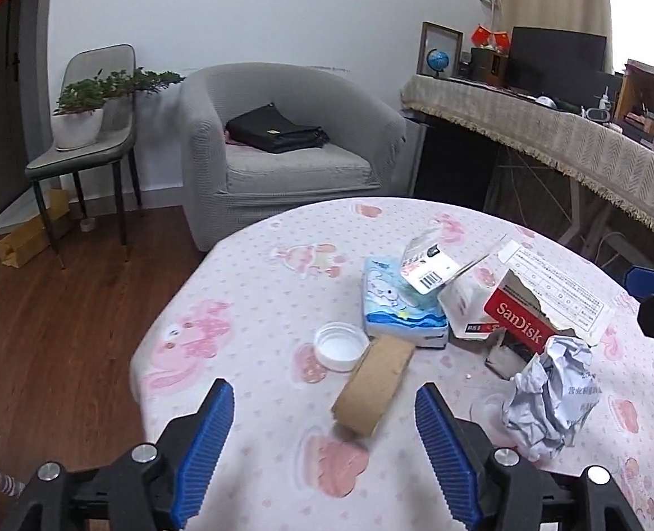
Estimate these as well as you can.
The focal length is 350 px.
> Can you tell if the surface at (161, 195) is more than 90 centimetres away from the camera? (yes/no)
yes
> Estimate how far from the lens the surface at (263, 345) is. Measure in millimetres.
195 millimetres
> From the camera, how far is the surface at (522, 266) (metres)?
0.165 metres
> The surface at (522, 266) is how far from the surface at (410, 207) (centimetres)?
24.3 centimetres
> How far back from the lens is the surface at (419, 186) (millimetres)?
1545 millimetres
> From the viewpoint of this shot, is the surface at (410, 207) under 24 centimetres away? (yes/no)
no
